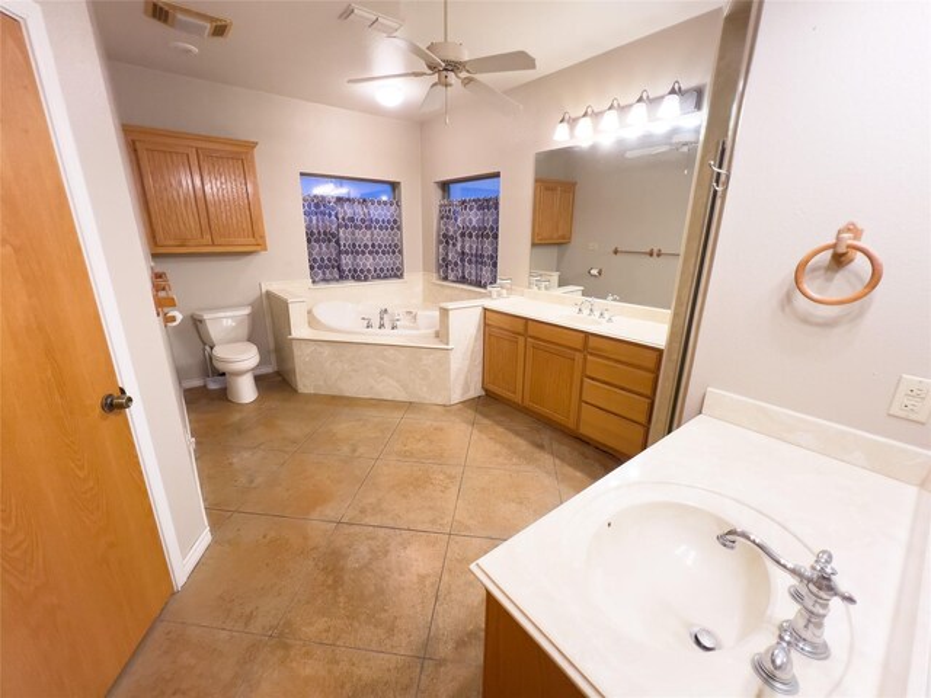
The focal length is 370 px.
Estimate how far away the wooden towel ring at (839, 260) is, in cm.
98.4
